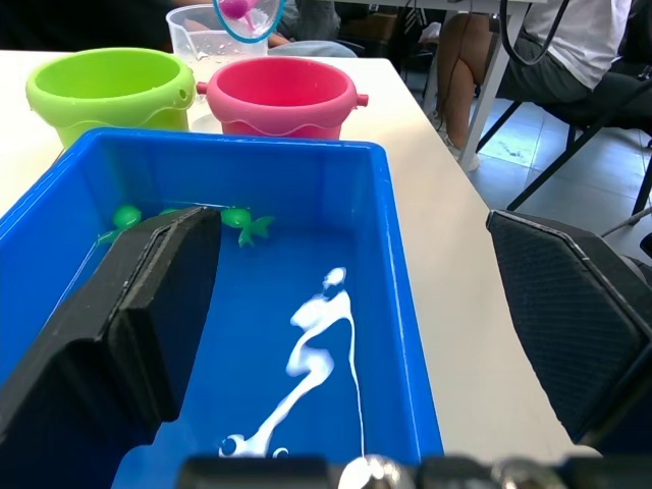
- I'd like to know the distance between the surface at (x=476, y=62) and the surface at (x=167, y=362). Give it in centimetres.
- Approx. 142.7 cm.
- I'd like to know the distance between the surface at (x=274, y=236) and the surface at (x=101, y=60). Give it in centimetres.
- Approx. 22.1 cm.
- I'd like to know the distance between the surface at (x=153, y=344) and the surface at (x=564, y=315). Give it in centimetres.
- Approx. 6.9 cm.
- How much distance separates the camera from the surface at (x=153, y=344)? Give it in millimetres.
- Approx. 60 mm.
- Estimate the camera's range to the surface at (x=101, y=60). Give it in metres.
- Approx. 0.334 m.
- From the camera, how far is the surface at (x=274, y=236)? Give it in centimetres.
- Approx. 27.6 cm.
